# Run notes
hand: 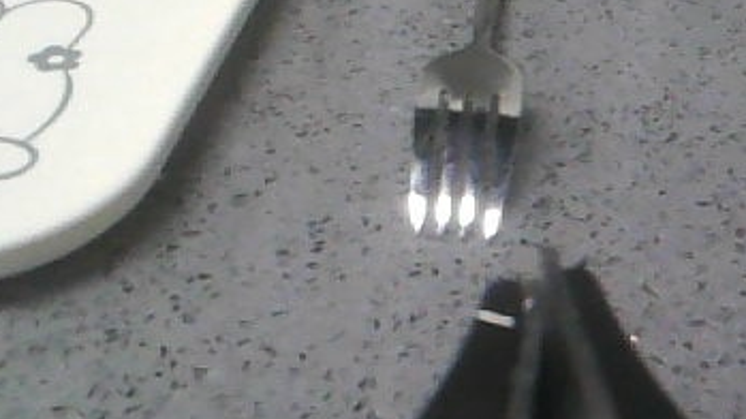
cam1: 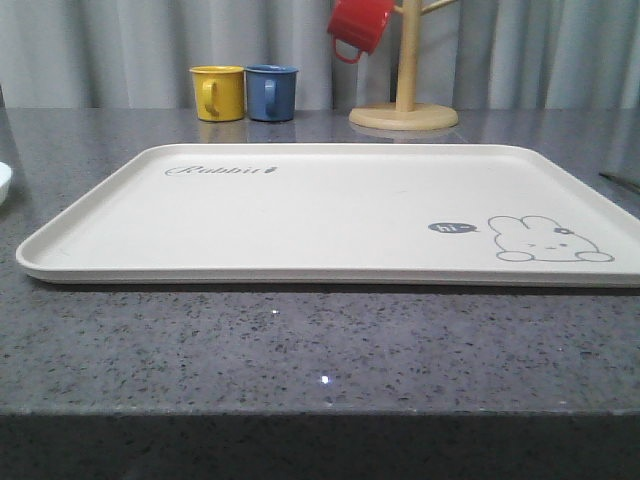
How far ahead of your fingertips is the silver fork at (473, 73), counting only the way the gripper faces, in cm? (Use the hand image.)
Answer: 12.1
